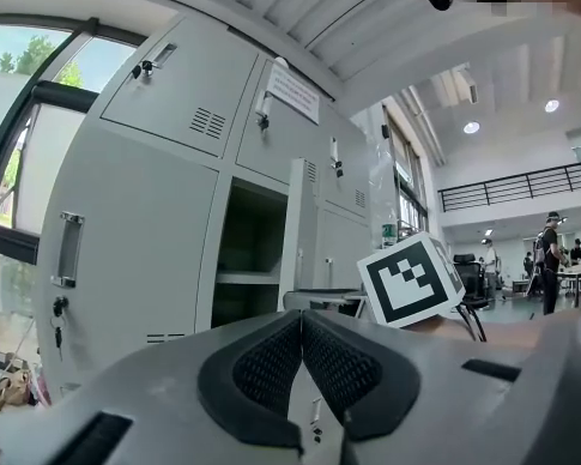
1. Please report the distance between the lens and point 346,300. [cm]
About 16.8 centimeters
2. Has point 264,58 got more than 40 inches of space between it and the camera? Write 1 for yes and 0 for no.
0
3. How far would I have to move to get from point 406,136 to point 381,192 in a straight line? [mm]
About 5112 millimeters
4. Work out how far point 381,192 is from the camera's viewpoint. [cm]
About 87.2 centimeters
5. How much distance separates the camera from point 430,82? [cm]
About 271.3 centimeters
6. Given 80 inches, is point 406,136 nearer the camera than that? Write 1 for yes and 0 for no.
0
